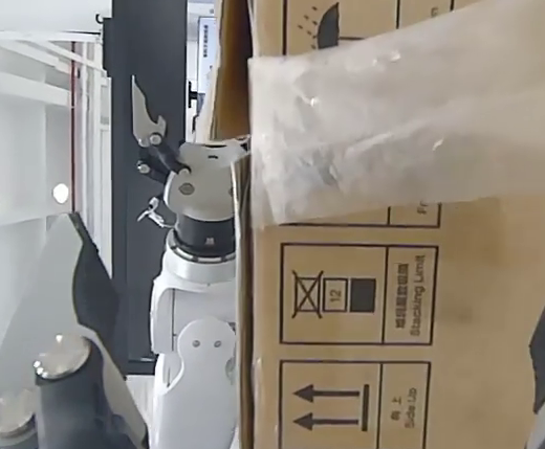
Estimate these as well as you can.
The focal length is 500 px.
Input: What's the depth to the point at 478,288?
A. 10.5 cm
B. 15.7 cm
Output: B
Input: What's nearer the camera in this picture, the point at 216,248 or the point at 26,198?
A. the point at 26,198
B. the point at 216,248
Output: B
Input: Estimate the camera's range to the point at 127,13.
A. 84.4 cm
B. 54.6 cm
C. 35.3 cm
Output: A
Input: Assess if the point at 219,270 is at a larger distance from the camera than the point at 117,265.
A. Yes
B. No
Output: B
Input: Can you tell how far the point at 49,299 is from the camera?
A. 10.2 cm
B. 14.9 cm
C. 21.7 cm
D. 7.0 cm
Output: A
